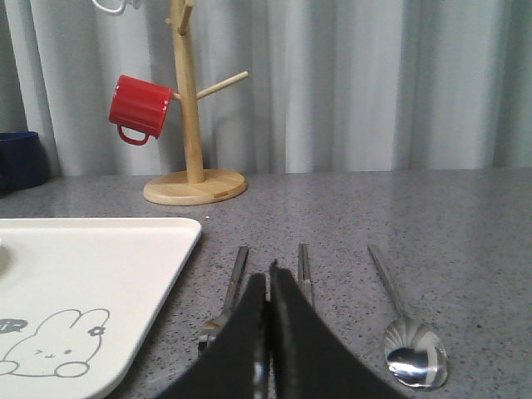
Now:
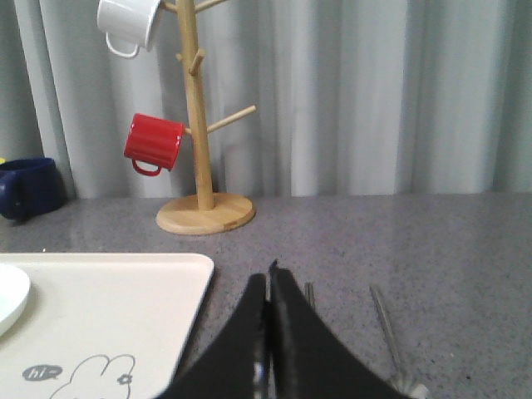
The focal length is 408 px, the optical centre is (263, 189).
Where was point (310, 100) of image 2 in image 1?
[305, 71]
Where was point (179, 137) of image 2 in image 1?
[166, 102]
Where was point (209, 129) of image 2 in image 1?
[198, 94]
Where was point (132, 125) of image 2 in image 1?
[117, 88]
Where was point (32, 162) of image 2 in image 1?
[15, 135]
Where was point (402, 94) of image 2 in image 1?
[400, 64]
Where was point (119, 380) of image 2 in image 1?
[90, 332]
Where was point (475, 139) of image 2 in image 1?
[475, 111]
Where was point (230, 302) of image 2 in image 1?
[218, 262]
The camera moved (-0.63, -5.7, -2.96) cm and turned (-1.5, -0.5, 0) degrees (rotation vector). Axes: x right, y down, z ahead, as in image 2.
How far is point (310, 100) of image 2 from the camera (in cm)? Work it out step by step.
In image 1: (305, 71)
Lens distortion: small
With the camera's turn undone = (305, 71) rotated by (1.5, 0.5, 0) degrees = (309, 59)
Shift in y = 59 - 100 = -41 px
Pixels from centre = 59 - 189 = -130 px
Depth = (focal length * move down - pixels from centre * move ahead) / shift = (408 * (-5.7) - (-130) * (-2.96)) / (-41) = (-2325.6 - 384.8) / (-41) = -2710.4 / (-41) = 66.1 cm
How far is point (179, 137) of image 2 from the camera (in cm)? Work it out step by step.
In image 1: (166, 102)
Lens distortion: small
With the camera's turn undone = (166, 102) rotated by (1.5, 0.5, 0) degrees = (169, 91)
Shift in y = 91 - 137 = -46 px
Pixels from centre = 91 - 189 = -98 px
Depth = (focal length * move down - pixels from centre * move ahead) / shift = (408 * (-5.7) - (-98) * (-2.96)) / (-46) = (-2325.6 - 290.08) / (-46) = -2615.68 / (-46) = 56.9 cm
